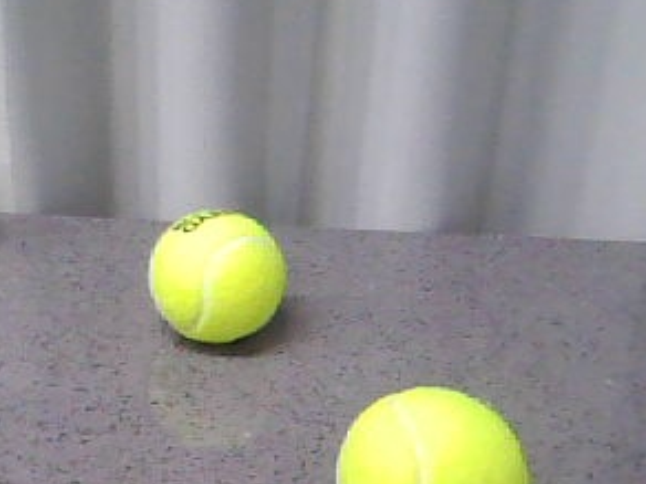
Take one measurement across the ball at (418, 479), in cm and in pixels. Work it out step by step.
True size: about 6.5 cm
Opposite edges: (337, 479), (527, 479)
Apparent size = 527 - 337 = 190 px
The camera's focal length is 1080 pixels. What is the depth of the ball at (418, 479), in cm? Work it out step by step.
Distance from the camera = focal length * true size / apparent size = 1080 * 6.5 / 190 = 36.9 cm
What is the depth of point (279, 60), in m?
0.653
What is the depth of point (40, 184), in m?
0.696
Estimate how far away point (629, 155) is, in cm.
63.5
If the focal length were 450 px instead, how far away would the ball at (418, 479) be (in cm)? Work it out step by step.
Distance from the camera = focal length * true size / apparent size = 450 * 6.5 / 190 = 15.4 cm
